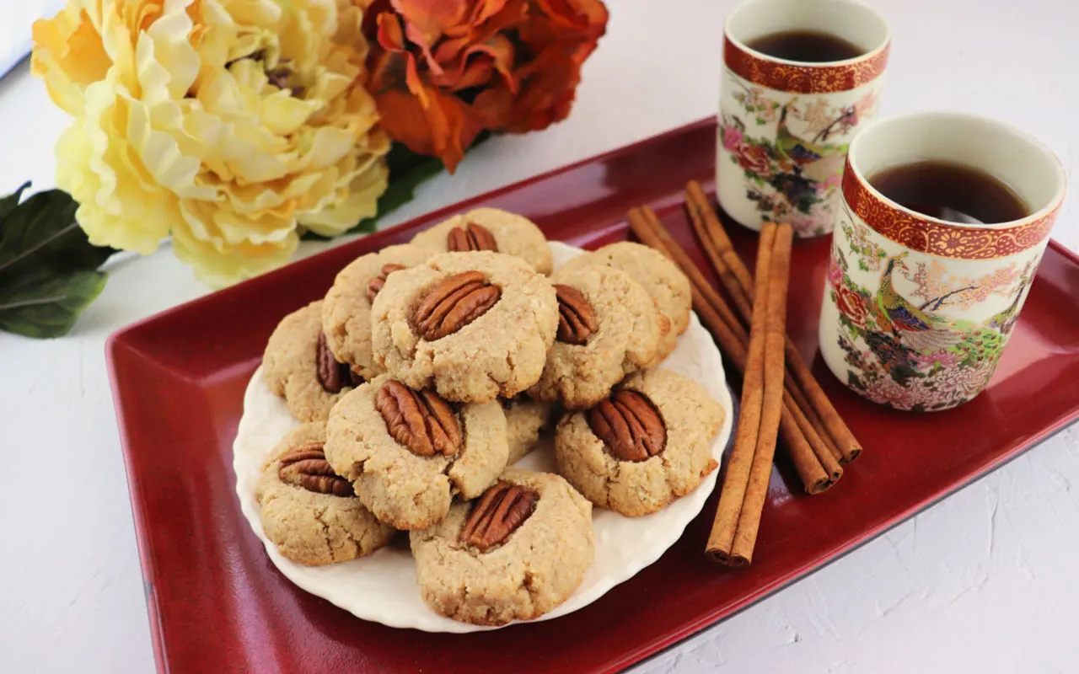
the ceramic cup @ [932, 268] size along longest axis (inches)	4
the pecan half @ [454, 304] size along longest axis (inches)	1
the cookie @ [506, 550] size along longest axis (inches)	2
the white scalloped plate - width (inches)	6
